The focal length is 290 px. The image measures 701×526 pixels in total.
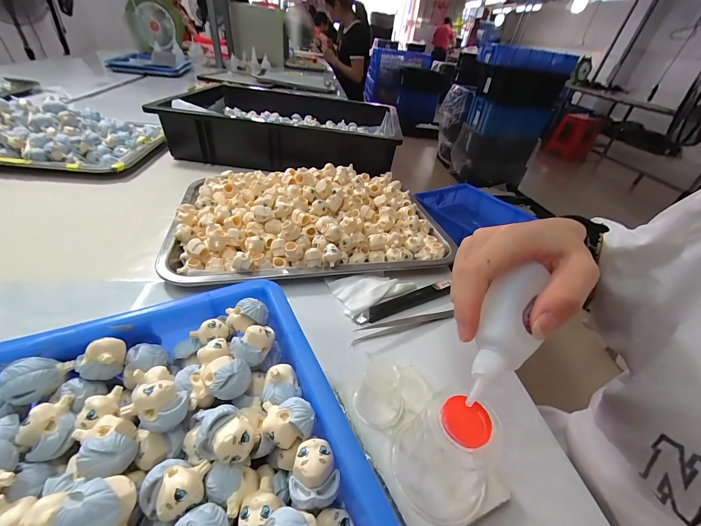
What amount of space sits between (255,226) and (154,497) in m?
0.256

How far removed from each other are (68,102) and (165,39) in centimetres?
88.7

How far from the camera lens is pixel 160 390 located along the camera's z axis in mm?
158

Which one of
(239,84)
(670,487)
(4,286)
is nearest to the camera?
(670,487)

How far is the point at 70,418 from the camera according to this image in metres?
0.158

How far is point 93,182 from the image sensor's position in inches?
18.27

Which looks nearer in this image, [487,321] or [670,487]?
[487,321]

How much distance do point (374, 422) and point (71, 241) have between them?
48.7 centimetres

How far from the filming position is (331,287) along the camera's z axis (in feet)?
1.067

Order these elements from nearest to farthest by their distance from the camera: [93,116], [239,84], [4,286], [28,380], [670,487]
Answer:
[28,380], [670,487], [4,286], [93,116], [239,84]

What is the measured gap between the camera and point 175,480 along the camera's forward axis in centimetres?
14.0

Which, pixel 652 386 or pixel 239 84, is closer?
pixel 652 386

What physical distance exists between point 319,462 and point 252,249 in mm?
229

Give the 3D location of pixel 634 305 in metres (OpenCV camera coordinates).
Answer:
(0.245, 0.037, 0.254)

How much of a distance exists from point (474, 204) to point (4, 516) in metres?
0.971

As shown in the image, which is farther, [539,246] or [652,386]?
[652,386]

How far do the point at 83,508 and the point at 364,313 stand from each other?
223 mm

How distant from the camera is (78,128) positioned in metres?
0.507

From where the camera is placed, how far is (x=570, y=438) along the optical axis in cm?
31.3

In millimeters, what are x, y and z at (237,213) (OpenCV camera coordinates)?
(-141, -62, 365)

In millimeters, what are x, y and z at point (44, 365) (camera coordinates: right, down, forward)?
(-175, 59, 168)

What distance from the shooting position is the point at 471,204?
0.900 metres

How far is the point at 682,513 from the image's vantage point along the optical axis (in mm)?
194
